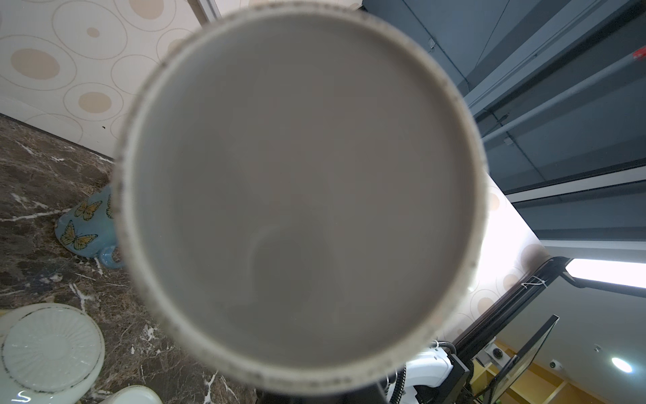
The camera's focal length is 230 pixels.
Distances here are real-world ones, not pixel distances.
Q: How far do you reckon the point at (523, 228) is from the point at (80, 335)? Write numbers in words.
A: One hundred five centimetres
Q: closer one? the point at (80, 335) / the point at (523, 228)
A: The point at (80, 335)
Q: Which is further off, the point at (546, 89) or the point at (96, 78)?
A: The point at (546, 89)
Q: what depth is the point at (550, 70) at
Write numbers in words.
A: Two hundred four centimetres
Q: Find the distance between the point at (570, 147) and the camera. Write numbers in words.
A: Two hundred twenty-three centimetres
Q: Tell me the distance from the camera to the point at (566, 281). Write numbers in words.
A: Sixty-six centimetres
Q: Using depth, how far is the point at (546, 89) from the point at (550, 70)? Write numbers in words.
A: Fifteen centimetres
